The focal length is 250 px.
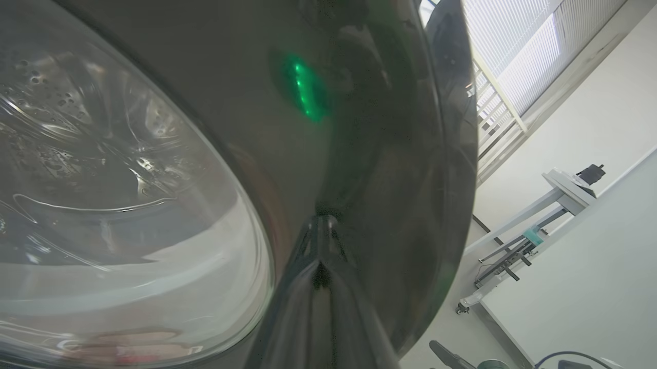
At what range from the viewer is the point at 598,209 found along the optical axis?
3.775 feet

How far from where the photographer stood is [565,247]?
3.965 ft

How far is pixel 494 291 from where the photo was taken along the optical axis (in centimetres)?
137.5

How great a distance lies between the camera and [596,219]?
114.9 cm

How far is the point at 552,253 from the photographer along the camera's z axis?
1.240 meters
